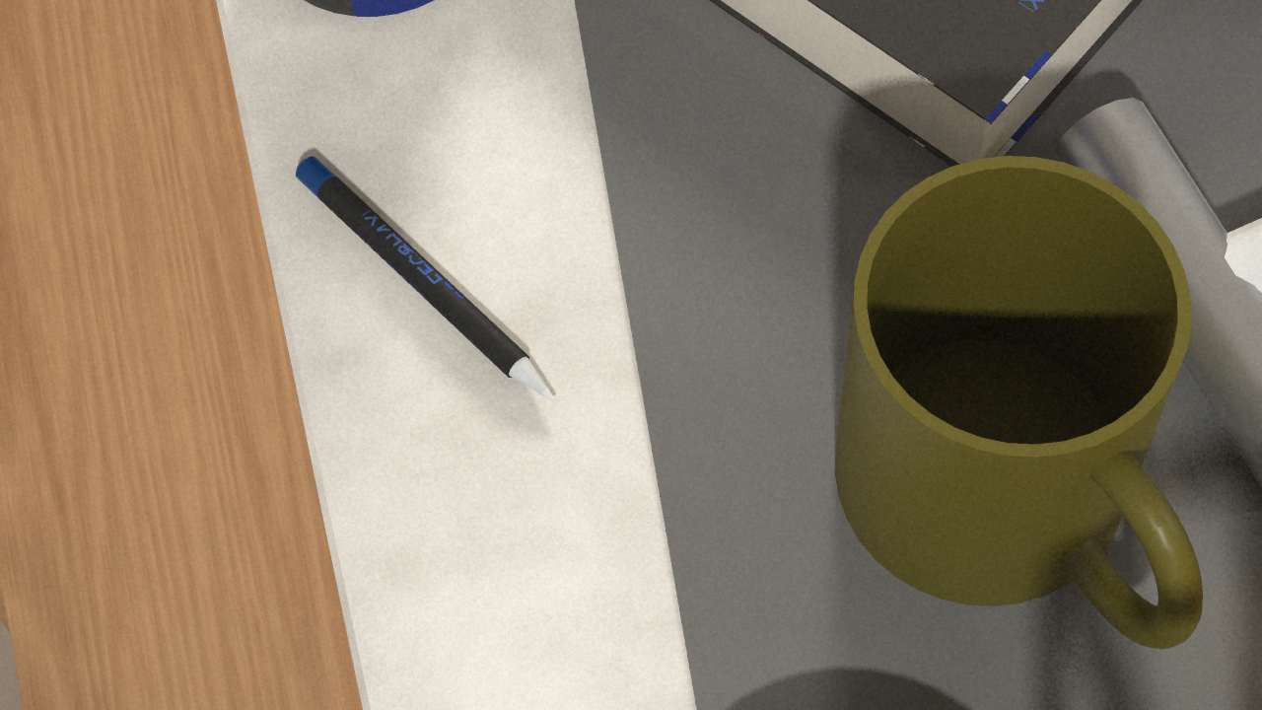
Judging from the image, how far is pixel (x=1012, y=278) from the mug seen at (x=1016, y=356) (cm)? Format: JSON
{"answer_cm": 3.6}
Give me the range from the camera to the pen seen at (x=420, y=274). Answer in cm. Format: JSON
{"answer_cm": 68.6}
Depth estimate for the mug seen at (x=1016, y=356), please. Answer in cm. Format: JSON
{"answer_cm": 67.3}
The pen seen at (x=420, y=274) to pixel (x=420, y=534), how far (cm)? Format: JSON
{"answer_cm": 7.1}
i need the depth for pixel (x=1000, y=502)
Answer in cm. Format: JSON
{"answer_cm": 58.7}
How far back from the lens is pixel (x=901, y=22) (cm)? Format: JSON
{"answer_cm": 68.3}
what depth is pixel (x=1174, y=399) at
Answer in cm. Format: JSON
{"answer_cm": 67.1}
